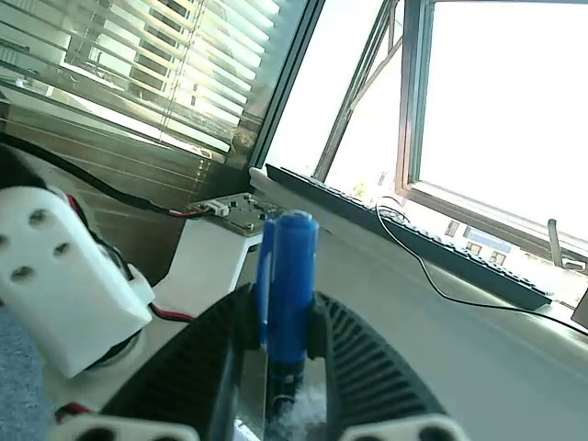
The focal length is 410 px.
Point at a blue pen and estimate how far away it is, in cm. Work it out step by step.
Pixel: (295, 233)
Edge pixels: (267, 314), (308, 317)
Apparent size = √((308 − 267)² + (317 − 314)²) = 41 px
True size ≈ 1.2 cm
Distance from the camera = focal length × true size / apparent size = 410 × 1.2 / 41 = 12.0 cm
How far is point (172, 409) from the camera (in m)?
0.080
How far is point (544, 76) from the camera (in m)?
0.701
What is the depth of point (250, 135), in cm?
70.2
